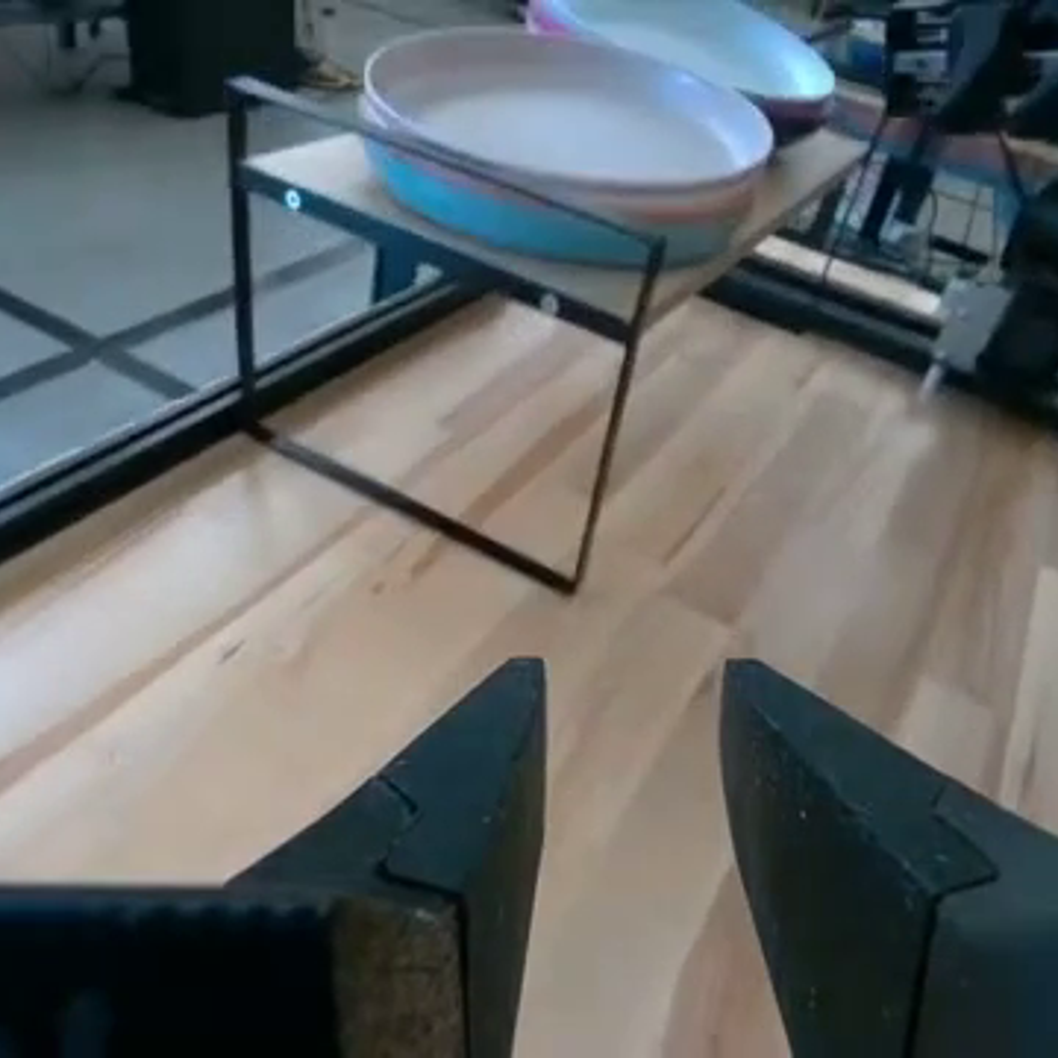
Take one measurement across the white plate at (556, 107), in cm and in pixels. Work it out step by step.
True span ≈ 18.3 cm
Edges: (364, 77), (770, 145)
Span in the image = √((770 − 364)² + (145 − 77)²) = 412 px
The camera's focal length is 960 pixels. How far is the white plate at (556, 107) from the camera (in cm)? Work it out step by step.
Depth = focal length × true span / span in the image = 960 × 18.3 / 412 = 42.6 cm
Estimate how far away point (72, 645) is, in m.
0.374
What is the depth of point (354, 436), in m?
0.523
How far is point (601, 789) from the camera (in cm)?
36.7
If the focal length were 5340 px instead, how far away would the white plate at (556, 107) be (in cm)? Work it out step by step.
Depth = focal length × true span / span in the image = 5340 × 18.3 / 412 = 237.2 cm
